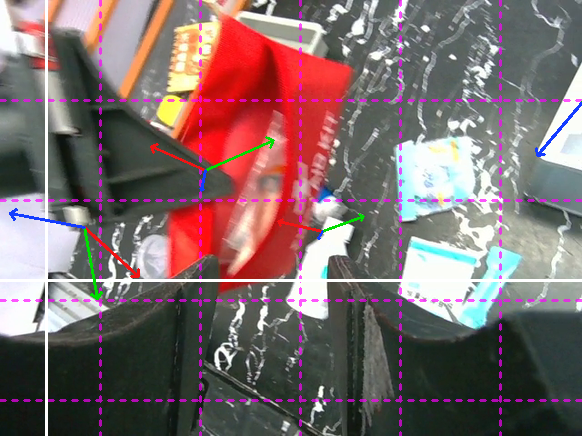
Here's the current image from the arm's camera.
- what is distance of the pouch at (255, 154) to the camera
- The estimated depth of the pouch at (255, 154) from the camera is 24.4 centimetres.
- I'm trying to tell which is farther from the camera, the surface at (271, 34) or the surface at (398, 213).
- When the surface at (271, 34) and the surface at (398, 213) are compared by camera distance, the farther is the surface at (271, 34).
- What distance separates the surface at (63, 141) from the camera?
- The camera's distance to the surface at (63, 141) comes out to 17.9 centimetres.
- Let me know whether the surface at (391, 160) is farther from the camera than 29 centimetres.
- yes
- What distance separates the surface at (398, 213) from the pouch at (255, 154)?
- Taking depth into account, the surface at (398, 213) and the pouch at (255, 154) are 18.5 centimetres apart.
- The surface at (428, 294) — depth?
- Relative to the camera, the surface at (428, 294) sits at a depth of 33.8 centimetres.
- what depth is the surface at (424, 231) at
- The surface at (424, 231) lies at roughly 35.1 centimetres from the camera.
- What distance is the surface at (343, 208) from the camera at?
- The surface at (343, 208) appears at a camera distance of 38.5 centimetres.
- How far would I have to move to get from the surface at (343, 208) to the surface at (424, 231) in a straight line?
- The distance from the surface at (343, 208) to the surface at (424, 231) is 8.6 centimetres.
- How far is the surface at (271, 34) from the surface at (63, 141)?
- Measured in 3D, the distance from the surface at (271, 34) to the surface at (63, 141) is 37.5 centimetres.
